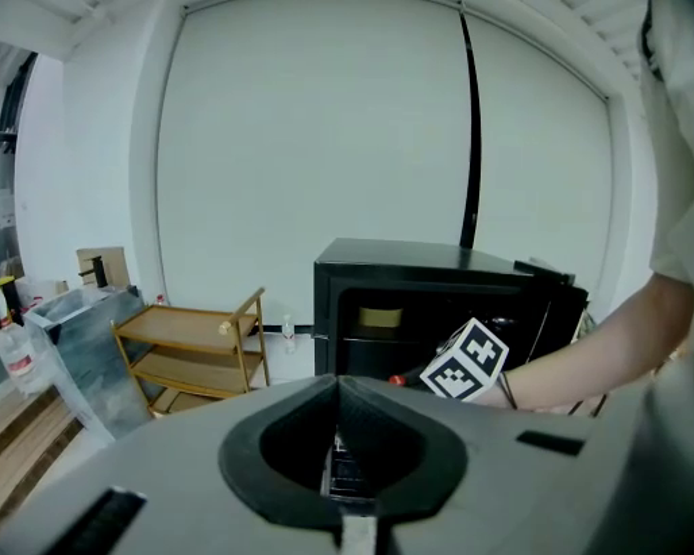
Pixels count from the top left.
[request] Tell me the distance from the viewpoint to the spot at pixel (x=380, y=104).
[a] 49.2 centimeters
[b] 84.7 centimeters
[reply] b
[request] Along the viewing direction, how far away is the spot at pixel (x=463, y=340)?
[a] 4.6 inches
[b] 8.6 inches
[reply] b
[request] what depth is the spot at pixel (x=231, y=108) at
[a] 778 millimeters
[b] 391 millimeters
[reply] a
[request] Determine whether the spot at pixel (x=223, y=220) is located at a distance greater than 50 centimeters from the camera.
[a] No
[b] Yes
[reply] b
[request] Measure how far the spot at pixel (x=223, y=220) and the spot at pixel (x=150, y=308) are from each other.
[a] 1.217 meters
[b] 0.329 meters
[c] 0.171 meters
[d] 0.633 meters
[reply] d
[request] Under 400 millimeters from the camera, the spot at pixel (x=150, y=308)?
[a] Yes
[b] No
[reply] b
